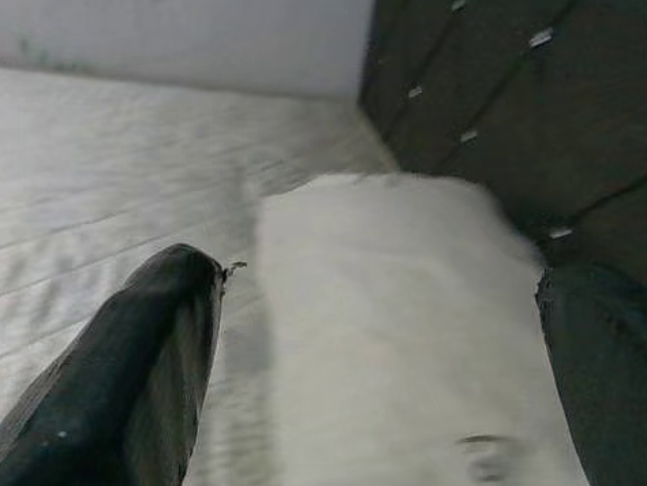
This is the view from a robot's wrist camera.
What's the length of the vector from pixel <578, 134> to pixel <356, 481>, in centimeters? Answer in a sentence.
=> The segment joining pixel <578, 134> and pixel <356, 481> has a length of 46 centimetres.
How far back from the lens is pixel <183, 167>, in centimeters? Answer in a sentence.
=> The depth of pixel <183, 167> is 105 centimetres.
Pixel <609, 366> is how far from pixel <397, 161>, in centimeters? Answer in a sentence.
=> The 3D distance between pixel <397, 161> and pixel <609, 366> comes to 113 centimetres.
